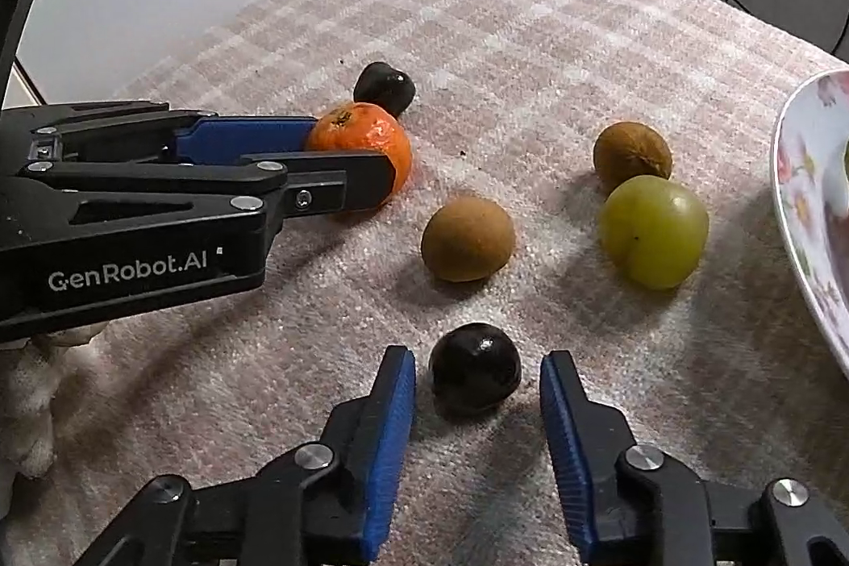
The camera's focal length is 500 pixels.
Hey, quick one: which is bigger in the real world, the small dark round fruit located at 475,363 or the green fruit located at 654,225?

the green fruit

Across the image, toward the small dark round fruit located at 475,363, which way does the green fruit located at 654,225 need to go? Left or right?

left

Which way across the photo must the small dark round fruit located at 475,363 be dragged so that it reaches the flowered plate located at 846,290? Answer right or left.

right

